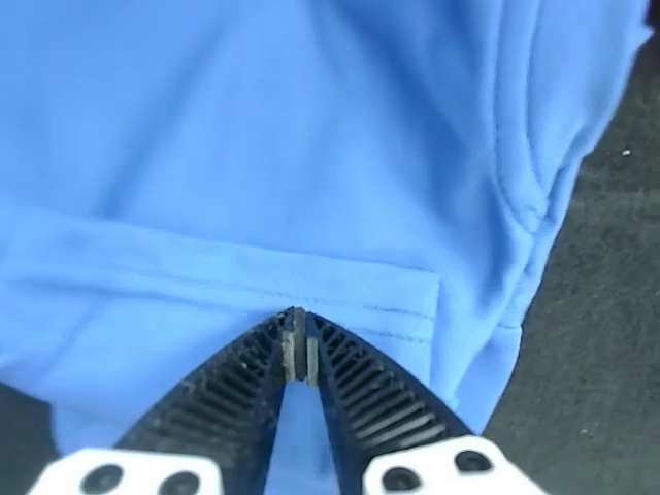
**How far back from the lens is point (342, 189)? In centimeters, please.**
~13cm

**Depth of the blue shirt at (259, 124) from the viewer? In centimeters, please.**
~12cm

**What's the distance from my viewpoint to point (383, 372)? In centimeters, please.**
~10cm

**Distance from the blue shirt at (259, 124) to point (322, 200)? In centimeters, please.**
~3cm

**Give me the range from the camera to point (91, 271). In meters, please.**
~0.12m

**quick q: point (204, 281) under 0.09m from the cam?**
No

